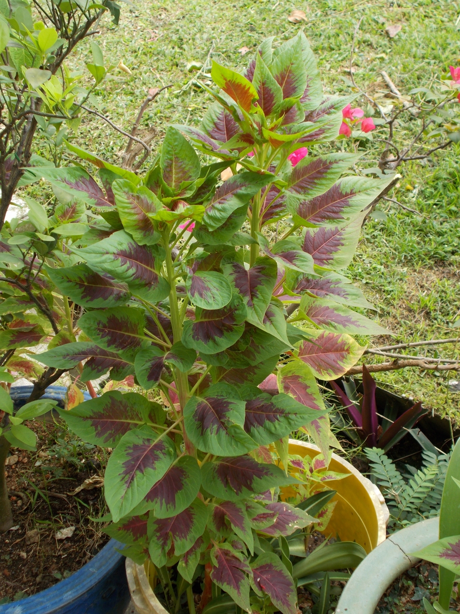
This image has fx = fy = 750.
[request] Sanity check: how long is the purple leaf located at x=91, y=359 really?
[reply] ~11.5 centimeters
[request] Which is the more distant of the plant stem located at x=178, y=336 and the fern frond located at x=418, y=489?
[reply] the fern frond
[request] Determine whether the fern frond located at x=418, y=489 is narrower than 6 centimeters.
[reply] yes
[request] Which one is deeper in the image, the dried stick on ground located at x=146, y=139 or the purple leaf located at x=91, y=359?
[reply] the dried stick on ground
